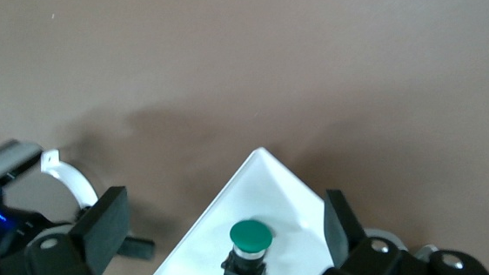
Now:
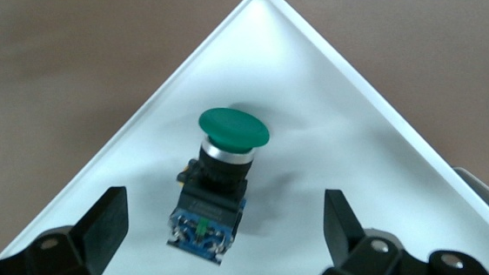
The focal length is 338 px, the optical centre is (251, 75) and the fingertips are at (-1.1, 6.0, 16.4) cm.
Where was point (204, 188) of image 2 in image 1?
[236, 273]
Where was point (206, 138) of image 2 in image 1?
[234, 244]
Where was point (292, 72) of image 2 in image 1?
[284, 197]
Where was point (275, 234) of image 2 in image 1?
out of view
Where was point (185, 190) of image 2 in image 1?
[226, 273]
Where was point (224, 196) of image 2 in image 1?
out of view
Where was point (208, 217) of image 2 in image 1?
out of view
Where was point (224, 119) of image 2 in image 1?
[244, 231]
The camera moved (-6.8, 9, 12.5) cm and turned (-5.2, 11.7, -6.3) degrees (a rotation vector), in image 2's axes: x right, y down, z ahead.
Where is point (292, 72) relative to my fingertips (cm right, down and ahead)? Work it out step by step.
Match in image 1: (284, 197)
Lens distortion: small
Without the rotation = (284, 197) rotated by (5.2, -11.7, 6.3) degrees = (203, 163)
Shift in y = 163 - 72 = 91 px
Pixels from centre = 163 - 75 = 88 px
Depth = (focal length * move down - pixels from centre * move ahead) / shift = (338 * 9 - 88 * 12.5) / 91 = (3042 - 1100) / 91 = 1942 / 91 = 21.3 cm
Right of the camera = (x - centre x) * depth / focal length = (292 - 251) * 21.3 / 338 = 2.6 cm
Down from the camera = (y - centre y) * depth / focal length = (72 - 75) * 21.3 / 338 = -0.2 cm
Offset = (right, down, depth) - fingertips = (2.6, -0.2, 21.3) - (-1.1, 6.0, 16.4) = (3.7, -6.2, 4.9) cm
Between the fingers? no
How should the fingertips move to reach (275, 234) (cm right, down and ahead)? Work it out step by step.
Match in image 1: out of view, so can't triangulate
Estimated depth ~ 24.3 cm
Right of the camera = (x - centre x) * depth / focal length = (275 - 251) * 24.3 / 338 = 1.7 cm
Down from the camera = (y - centre y) * depth / focal length = (234 - 75) * 24.3 / 338 = 11.4 cm
Offset = (right, down, depth) - fingertips = (1.7, 11.4, 24.3) - (-1.1, 6.0, 16.4) = (2.8, 5.4, 7.9) cm
Between the fingers? no
